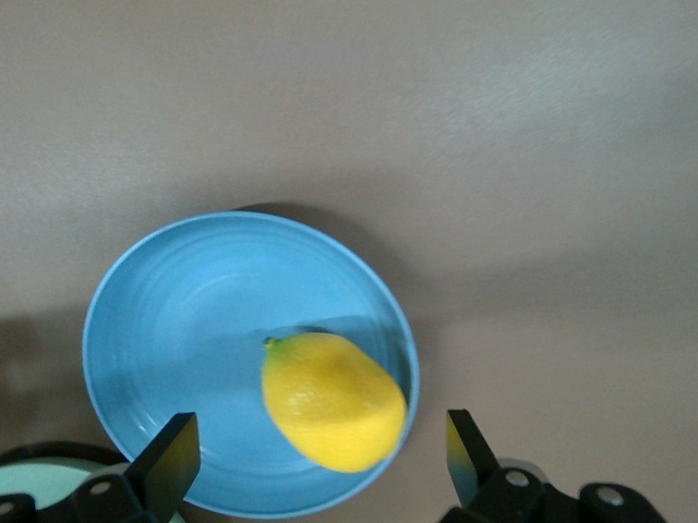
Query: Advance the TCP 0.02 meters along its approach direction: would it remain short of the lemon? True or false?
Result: True.
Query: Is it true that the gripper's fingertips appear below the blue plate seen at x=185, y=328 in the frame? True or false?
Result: True.
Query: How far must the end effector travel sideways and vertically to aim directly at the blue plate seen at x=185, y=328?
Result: Just 0.090 meters to the left and 0.008 meters up.
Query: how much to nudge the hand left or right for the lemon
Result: 0.002 meters to the right, roughly.
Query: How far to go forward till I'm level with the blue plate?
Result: Roughly 0.098 meters ahead of the tips.
